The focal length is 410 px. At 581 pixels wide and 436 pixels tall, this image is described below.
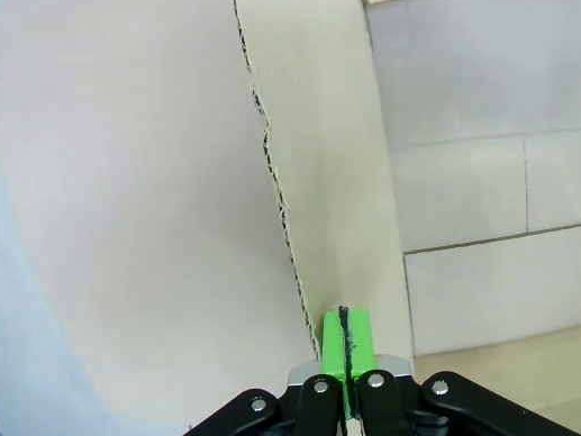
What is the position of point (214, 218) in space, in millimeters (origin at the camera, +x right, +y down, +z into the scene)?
(-74, 1, 391)

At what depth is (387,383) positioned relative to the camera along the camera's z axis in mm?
100

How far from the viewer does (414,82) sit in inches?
12.44

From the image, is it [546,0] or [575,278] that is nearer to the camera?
[546,0]

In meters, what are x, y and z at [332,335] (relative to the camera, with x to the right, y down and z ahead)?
(0.014, 0.040, 0.135)

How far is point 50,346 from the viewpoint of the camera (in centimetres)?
51.9

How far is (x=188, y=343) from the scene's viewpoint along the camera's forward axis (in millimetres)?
454

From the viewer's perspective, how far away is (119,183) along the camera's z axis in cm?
40.0

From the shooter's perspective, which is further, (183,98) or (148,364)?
(148,364)

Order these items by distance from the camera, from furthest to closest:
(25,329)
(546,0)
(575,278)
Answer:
1. (25,329)
2. (575,278)
3. (546,0)

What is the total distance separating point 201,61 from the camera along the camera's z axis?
342 millimetres

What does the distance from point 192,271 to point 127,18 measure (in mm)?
266

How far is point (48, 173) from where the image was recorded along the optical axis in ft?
1.359

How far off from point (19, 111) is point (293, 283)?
14.83 inches

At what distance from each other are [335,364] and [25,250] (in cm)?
50.4

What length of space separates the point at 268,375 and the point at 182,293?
13.7 cm

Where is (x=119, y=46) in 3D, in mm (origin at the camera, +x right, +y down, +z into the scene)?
(-168, -167, 350)

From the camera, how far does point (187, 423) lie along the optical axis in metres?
0.509

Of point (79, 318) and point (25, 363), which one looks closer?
point (79, 318)

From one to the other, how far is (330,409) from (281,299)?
319mm

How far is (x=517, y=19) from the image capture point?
27.8 cm

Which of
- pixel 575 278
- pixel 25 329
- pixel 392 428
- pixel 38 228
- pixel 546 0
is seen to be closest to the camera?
pixel 392 428

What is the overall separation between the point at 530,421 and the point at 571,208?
0.328 metres
